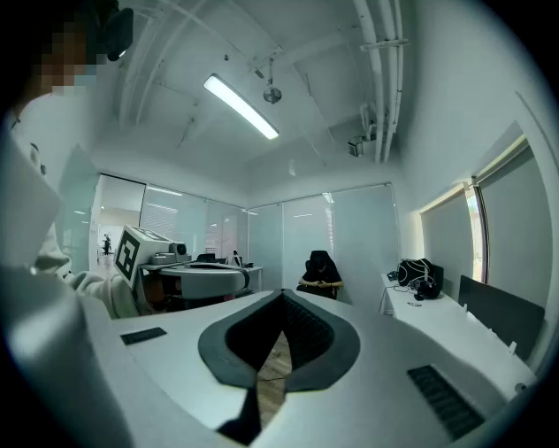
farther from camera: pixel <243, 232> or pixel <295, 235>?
Pixel <243, 232>
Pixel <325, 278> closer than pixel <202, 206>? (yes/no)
Yes
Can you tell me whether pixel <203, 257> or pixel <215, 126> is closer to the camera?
Pixel <203, 257>
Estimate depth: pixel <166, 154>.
6.8 feet
